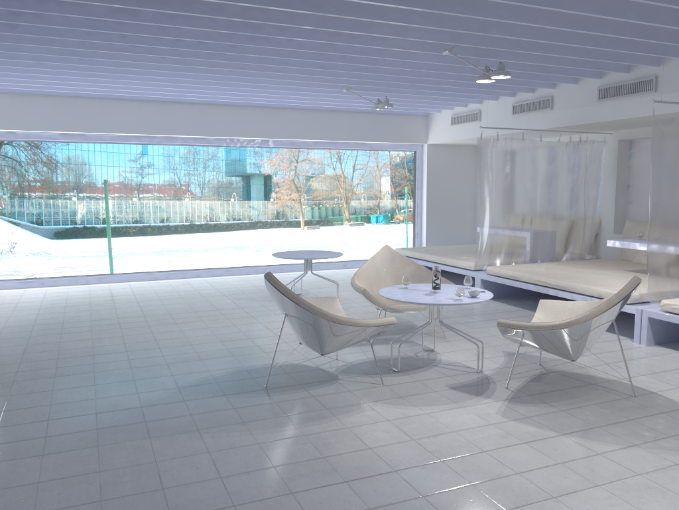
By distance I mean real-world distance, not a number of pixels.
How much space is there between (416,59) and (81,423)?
4.10 m

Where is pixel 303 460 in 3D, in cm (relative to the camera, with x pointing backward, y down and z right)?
(-281, 98, -17)

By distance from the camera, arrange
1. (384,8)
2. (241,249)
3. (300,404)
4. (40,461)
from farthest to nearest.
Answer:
(241,249) → (384,8) → (300,404) → (40,461)

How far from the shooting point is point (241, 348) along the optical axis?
4.78 metres

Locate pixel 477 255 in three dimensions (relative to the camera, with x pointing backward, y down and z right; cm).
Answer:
(-688, 0, 161)

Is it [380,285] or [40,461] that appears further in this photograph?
[380,285]

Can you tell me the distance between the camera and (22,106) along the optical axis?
7.29 meters

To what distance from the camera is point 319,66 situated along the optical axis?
581 centimetres

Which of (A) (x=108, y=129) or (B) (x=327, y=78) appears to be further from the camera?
(A) (x=108, y=129)

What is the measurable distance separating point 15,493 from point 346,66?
4714mm

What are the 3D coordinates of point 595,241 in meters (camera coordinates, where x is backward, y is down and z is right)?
(-7.80, -0.18, 3.39)

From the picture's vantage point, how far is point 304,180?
1072cm

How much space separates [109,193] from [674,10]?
26.4ft

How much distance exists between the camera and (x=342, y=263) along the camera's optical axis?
940cm

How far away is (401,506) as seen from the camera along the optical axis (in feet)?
7.90

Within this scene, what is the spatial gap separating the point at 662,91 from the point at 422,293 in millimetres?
3448

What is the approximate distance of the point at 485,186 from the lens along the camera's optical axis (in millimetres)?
6791

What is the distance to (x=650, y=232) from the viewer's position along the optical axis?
4.81 m

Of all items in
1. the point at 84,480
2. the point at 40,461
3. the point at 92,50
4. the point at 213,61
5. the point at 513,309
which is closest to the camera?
the point at 84,480

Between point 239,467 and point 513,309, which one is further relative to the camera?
point 513,309

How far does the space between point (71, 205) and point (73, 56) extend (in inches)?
177

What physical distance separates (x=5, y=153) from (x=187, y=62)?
476 centimetres

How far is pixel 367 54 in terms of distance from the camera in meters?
5.24
